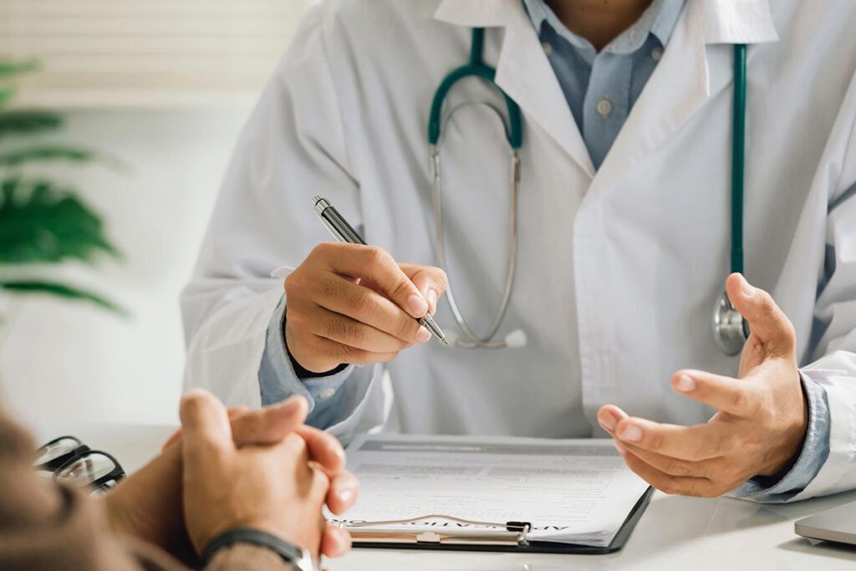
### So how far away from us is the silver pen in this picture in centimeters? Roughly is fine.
115

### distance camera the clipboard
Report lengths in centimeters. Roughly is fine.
97

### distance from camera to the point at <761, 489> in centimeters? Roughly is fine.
104

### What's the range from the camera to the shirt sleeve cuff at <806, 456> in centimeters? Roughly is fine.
103

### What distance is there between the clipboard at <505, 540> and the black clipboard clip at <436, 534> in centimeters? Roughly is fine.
4

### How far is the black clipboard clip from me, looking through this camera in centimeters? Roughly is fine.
98

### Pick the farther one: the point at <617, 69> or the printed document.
point at <617, 69>

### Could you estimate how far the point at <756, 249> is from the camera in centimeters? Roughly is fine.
131

